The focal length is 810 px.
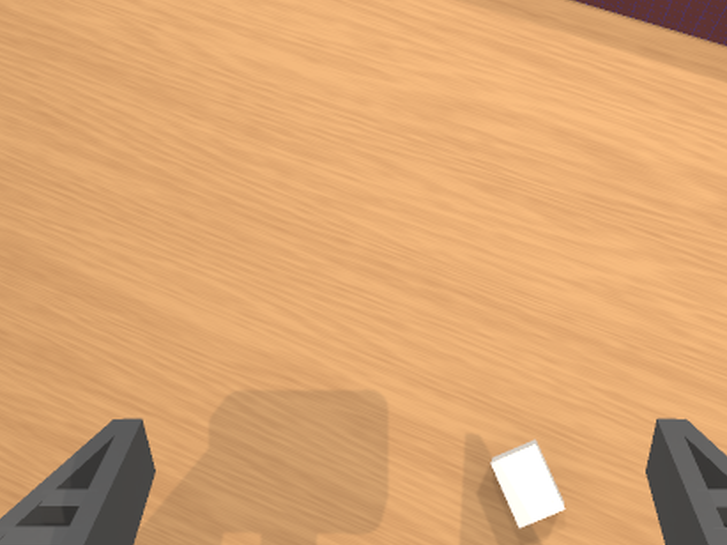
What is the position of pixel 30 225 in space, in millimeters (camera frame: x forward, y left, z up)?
(449, 180, 26)

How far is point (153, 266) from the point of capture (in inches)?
16.99

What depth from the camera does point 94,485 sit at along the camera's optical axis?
0.11m

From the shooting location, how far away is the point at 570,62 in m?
0.39

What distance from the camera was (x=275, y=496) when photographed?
408 millimetres

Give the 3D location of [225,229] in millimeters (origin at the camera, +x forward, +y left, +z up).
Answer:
(424, 71, 23)

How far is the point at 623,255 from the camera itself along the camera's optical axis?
1.247 ft

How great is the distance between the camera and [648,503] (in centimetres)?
37.0

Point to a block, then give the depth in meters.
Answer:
(528, 483), 0.366 meters

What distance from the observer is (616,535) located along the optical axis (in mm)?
372

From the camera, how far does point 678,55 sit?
381 millimetres
